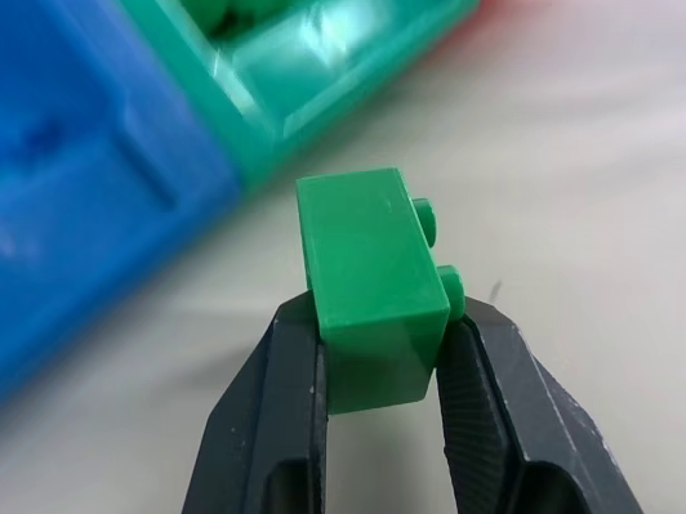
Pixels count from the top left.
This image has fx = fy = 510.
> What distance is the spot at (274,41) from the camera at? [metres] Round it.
Approximately 0.13 m
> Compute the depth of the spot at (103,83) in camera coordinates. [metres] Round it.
Approximately 0.11 m
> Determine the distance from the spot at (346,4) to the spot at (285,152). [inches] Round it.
Approximately 2 in
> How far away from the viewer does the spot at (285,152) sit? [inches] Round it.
Approximately 5 in
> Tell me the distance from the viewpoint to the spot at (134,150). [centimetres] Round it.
Approximately 11 cm
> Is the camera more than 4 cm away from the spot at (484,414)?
Yes
